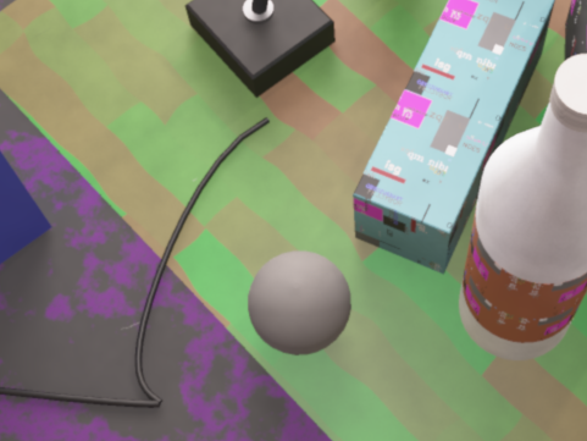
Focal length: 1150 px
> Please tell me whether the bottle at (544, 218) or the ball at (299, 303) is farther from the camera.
ball
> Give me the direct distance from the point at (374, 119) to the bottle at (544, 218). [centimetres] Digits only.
28.3
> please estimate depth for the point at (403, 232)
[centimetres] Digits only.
74.5
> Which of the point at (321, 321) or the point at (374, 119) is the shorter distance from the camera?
point at (321, 321)
